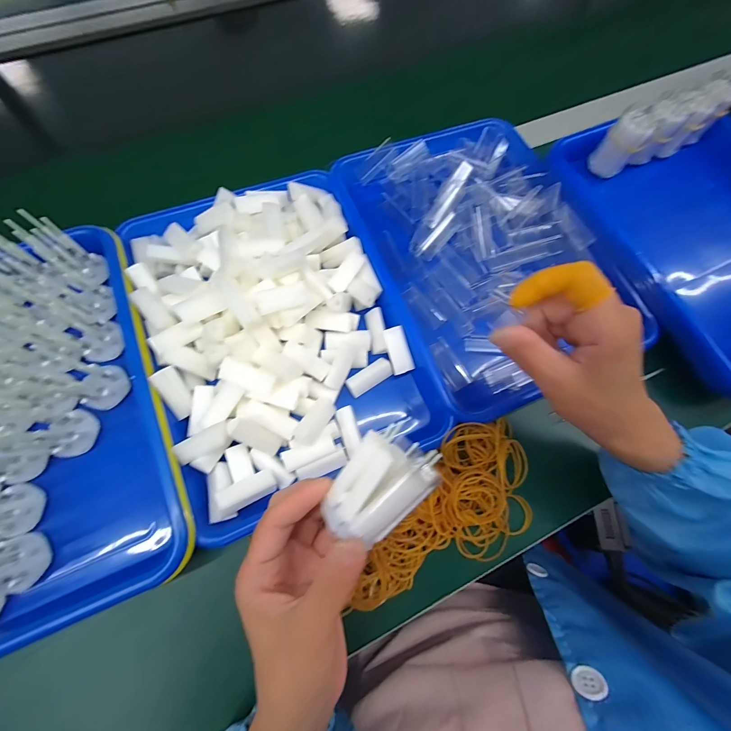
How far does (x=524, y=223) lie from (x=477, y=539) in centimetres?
32.7

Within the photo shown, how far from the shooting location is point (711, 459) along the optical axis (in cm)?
21.7

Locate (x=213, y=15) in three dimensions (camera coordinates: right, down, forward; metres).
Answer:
(-0.634, -1.456, 1.361)

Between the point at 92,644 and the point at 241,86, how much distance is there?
2093 mm

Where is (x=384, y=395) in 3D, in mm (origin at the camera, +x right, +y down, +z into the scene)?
(18, 29, 322)

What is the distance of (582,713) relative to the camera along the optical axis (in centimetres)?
20.2

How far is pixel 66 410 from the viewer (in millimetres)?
287

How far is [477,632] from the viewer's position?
0.296 meters

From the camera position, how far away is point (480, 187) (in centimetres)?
37.5

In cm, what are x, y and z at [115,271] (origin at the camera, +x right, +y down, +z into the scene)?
(-23.8, -8.9, 31.1)

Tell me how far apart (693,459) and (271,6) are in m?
2.042

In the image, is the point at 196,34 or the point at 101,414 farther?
the point at 196,34

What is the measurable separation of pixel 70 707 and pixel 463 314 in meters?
1.033

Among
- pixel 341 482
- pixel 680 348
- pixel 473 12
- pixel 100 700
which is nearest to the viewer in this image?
pixel 341 482

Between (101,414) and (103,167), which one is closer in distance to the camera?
(101,414)

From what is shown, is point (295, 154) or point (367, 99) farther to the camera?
point (295, 154)

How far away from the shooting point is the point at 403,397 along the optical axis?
325mm

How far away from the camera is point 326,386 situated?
0.991 ft

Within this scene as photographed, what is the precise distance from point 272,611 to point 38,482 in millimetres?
237

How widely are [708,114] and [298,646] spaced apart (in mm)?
647

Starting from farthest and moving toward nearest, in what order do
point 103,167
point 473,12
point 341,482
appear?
point 473,12 → point 103,167 → point 341,482

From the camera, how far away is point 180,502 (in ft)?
0.825

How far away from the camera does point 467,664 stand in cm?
27.4
